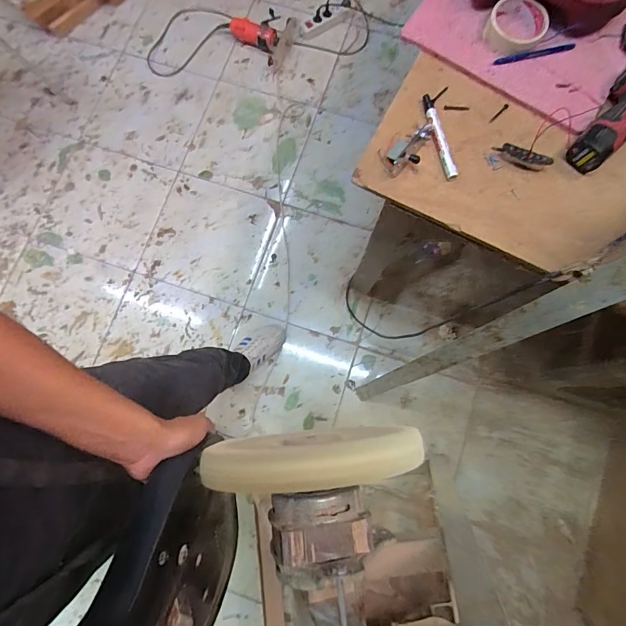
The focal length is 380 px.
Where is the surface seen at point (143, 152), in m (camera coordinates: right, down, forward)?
(-0.600, -0.568, 1.338)

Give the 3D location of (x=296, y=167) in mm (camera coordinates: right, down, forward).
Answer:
(-58, -510, 1318)

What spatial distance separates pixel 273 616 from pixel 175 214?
4.001 feet

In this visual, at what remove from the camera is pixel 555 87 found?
58.7 cm

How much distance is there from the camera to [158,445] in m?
0.422

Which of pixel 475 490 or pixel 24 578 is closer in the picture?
pixel 24 578

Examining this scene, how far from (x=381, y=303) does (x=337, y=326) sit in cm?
16.8

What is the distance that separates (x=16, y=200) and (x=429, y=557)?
63.58 inches

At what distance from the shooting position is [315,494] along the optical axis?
1.401ft

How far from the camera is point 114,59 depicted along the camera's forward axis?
55.02 inches

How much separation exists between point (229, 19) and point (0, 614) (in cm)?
169.8

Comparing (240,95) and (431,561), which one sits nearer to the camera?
(431,561)

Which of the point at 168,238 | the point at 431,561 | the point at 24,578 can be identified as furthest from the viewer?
the point at 168,238

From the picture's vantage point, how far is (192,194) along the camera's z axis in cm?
132.0

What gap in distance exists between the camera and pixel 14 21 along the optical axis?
141.6cm

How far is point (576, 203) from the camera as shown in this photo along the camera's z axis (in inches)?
21.96

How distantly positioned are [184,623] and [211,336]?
87.2 centimetres

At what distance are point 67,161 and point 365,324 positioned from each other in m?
1.200

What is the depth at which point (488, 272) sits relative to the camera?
1200 millimetres

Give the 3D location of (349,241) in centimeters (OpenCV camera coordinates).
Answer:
(12.6, -24.4, 128.9)

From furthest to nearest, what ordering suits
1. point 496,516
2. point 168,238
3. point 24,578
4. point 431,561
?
point 168,238 → point 496,516 → point 431,561 → point 24,578

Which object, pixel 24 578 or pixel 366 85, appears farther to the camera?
pixel 366 85

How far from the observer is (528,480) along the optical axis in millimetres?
1128
